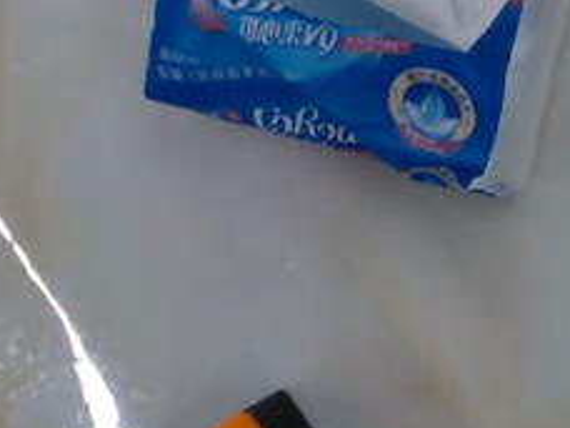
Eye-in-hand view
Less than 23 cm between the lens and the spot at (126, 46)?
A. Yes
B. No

B

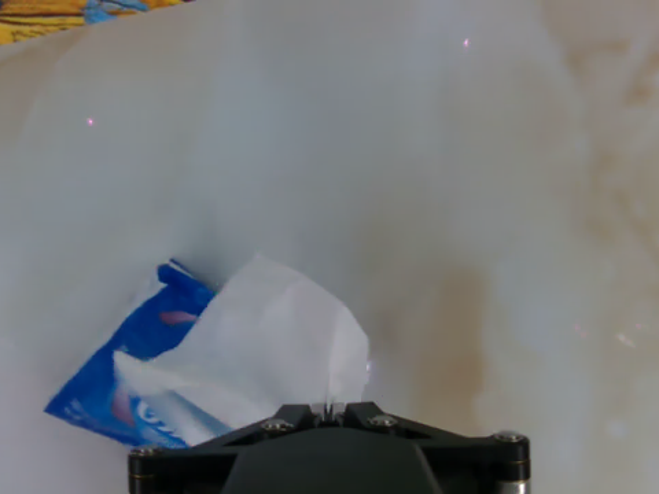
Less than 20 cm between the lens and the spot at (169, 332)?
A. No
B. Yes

A

